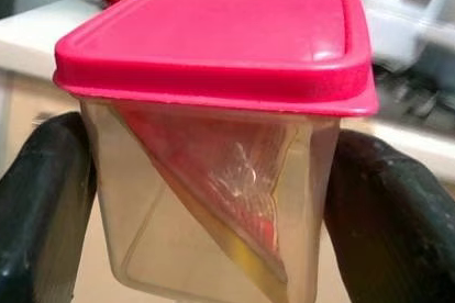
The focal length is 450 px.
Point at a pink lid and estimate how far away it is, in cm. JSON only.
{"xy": [274, 41], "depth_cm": 8.5}
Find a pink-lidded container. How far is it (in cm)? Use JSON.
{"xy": [218, 79], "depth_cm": 7.4}
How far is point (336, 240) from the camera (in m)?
0.095
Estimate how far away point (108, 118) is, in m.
0.091
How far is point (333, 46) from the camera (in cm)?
7.9
